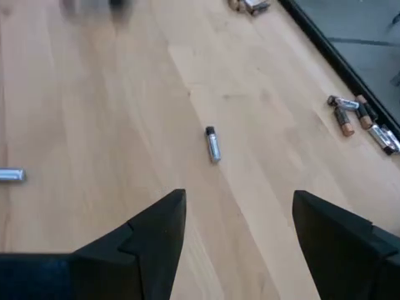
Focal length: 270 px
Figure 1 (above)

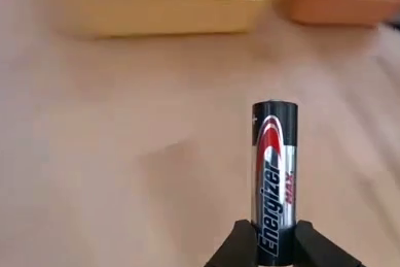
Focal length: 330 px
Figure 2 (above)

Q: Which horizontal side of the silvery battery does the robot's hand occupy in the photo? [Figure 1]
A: left
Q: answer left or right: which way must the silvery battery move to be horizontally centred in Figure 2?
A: left
